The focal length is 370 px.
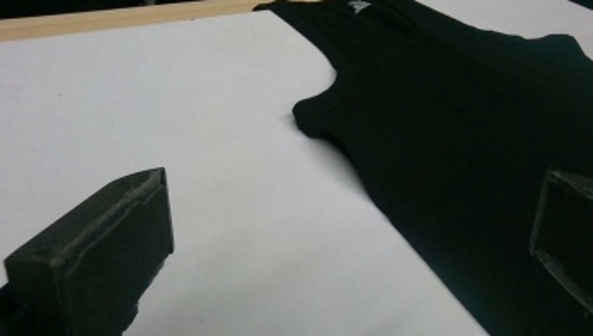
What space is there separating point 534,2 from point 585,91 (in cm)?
29.2

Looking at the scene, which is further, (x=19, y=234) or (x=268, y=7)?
(x=268, y=7)

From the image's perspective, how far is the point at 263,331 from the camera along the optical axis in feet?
0.531

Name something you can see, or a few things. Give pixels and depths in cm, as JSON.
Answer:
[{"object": "small white neck label", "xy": [355, 5], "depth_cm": 44.1}]

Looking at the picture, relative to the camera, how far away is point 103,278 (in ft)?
0.213

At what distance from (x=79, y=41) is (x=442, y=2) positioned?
453 millimetres

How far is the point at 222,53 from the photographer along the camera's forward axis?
33.2 centimetres

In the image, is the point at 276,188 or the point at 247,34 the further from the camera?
the point at 247,34

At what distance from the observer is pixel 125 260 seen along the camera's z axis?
71 millimetres

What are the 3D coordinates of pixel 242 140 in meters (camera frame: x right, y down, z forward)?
(-0.036, -0.018, 0.249)

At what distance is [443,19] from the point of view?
17.50 inches

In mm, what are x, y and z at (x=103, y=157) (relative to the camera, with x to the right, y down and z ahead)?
(-116, -6, 227)

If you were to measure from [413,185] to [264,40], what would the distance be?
21.6cm

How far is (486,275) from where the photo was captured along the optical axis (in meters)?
0.188

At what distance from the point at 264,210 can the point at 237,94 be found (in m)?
0.117

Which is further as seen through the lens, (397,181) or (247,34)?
(247,34)

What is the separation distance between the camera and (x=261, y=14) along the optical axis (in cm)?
40.3

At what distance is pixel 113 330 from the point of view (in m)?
0.068
